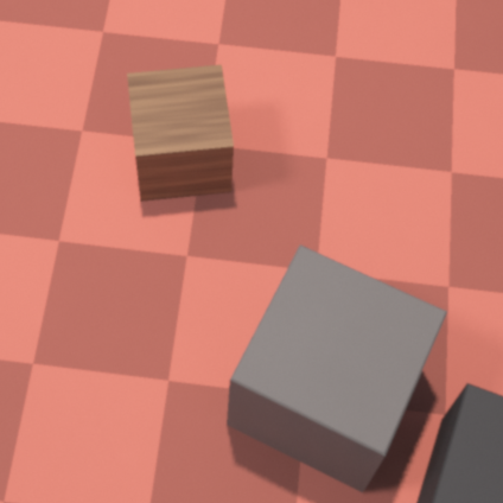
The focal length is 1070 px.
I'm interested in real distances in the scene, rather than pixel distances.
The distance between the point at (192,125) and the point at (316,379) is 9.4 centimeters.
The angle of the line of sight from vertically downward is 25 deg.
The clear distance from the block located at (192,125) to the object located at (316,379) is 4.3 centimeters.
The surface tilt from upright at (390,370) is 90 deg.
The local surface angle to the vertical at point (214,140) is 90 deg.
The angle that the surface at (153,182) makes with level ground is 90 deg.
